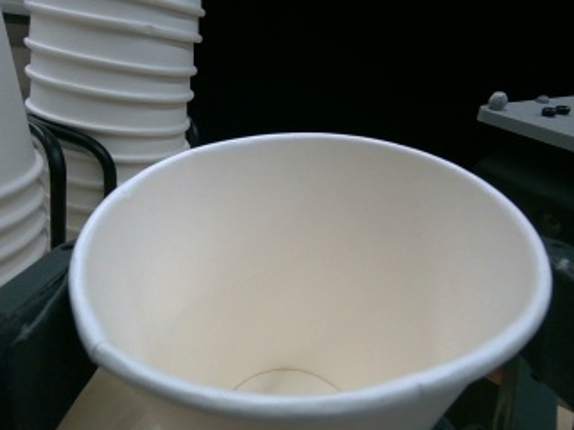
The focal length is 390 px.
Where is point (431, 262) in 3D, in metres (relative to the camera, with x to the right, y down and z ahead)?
(0.033, 0.011, 0.091)

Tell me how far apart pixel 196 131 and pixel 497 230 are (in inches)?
8.09

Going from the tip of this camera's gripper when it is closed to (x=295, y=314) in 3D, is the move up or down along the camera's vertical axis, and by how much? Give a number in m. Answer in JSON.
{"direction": "down", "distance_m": 0.024}

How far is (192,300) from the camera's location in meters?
0.101

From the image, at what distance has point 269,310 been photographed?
0.395ft

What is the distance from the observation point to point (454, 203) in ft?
0.283

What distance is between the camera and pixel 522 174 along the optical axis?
0.129m

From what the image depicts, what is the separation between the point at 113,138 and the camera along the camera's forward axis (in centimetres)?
19.0

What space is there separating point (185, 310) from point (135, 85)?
0.131 metres

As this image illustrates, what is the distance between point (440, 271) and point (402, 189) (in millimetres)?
21

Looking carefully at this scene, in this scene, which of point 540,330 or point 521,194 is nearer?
point 540,330

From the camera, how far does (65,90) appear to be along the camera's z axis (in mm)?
178

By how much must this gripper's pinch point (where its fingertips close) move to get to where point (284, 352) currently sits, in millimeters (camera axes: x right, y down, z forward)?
(-7, 38, 15)

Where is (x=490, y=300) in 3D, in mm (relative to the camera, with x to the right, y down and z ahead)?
(39, 16, 75)

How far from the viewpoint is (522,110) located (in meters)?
0.143

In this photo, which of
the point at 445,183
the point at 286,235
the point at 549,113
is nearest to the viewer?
the point at 445,183

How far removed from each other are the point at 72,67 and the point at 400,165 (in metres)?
0.159

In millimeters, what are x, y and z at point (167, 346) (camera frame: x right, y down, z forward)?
(-29, 32, 95)

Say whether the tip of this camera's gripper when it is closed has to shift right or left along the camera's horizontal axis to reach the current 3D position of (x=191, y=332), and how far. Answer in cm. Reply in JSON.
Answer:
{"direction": "left", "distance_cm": 3.1}

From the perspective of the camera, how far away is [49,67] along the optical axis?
0.177 meters

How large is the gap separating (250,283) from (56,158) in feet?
0.367

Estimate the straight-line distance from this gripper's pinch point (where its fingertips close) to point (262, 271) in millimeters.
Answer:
16

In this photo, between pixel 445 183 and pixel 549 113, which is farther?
pixel 549 113

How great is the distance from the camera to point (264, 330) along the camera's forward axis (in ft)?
0.403

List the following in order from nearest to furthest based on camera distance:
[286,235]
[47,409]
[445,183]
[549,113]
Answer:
[47,409] < [445,183] < [286,235] < [549,113]

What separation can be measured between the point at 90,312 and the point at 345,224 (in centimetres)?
6.7

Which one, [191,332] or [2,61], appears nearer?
[191,332]
